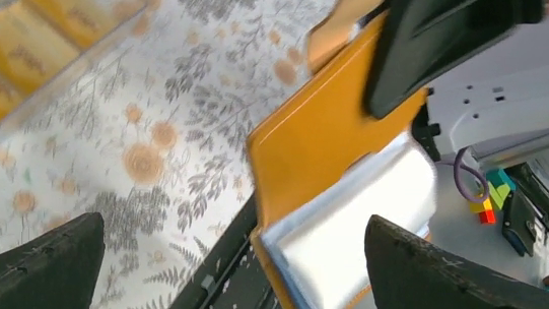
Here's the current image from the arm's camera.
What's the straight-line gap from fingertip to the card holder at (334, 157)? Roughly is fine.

2 in.

